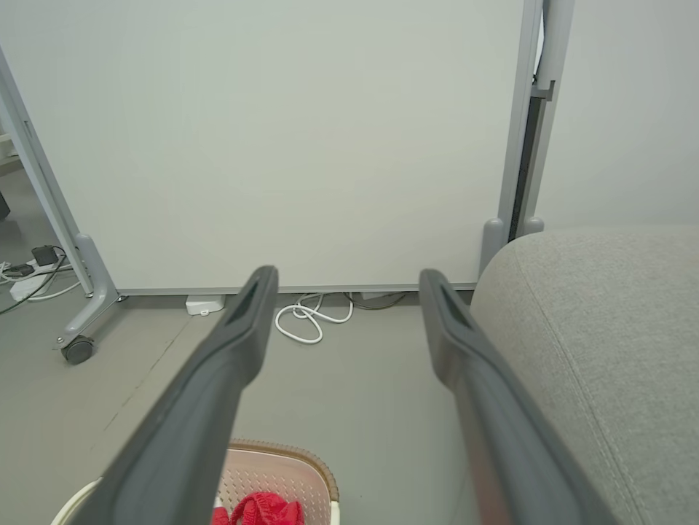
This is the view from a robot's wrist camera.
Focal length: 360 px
Prompt: how much farther is the point at (382, 307) compared to the point at (352, 420)
Response: 26.3 centimeters

Prompt: I'd like the distance from the camera to the point at (21, 226).
Response: 164.6 centimeters

Prompt: What's farther from the viewpoint: the point at (610, 70) or the point at (612, 196)?
Response: The point at (612, 196)

